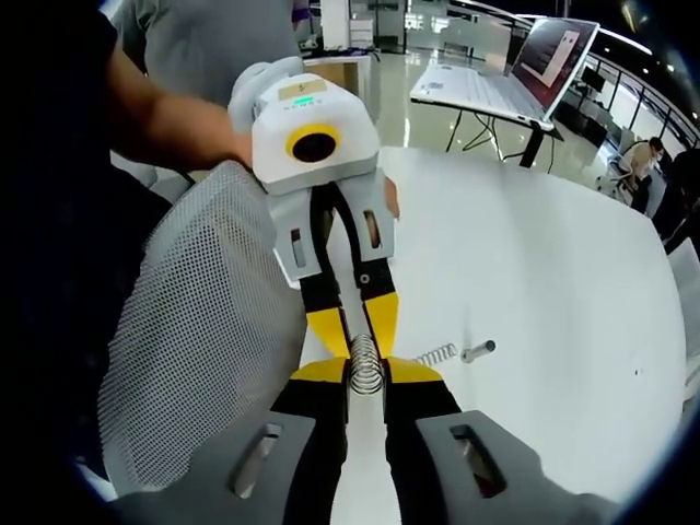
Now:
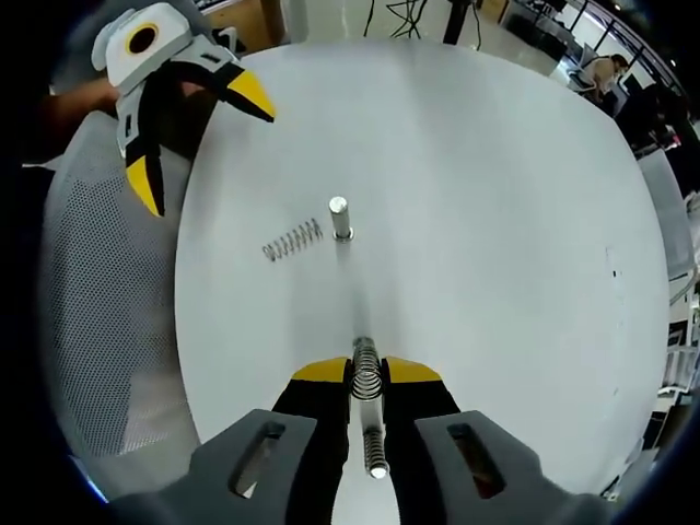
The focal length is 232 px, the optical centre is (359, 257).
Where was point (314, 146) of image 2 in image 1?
[446, 277]
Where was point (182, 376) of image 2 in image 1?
hidden
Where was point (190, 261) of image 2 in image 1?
[325, 354]
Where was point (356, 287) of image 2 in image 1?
[470, 395]
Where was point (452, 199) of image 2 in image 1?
[535, 333]
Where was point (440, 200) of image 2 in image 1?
[528, 334]
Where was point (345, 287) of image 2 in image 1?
[463, 395]
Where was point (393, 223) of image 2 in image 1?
[499, 351]
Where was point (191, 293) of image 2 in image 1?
hidden
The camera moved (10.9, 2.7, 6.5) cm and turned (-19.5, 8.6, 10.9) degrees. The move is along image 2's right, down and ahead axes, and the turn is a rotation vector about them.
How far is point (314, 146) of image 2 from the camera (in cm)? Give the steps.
In image 1: (446, 277)
Lens distortion: too large to triangulate
Depth ≈ 21.9 cm
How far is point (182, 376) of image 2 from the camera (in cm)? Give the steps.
In image 1: hidden, so can't triangulate
Depth ≈ 16.3 cm
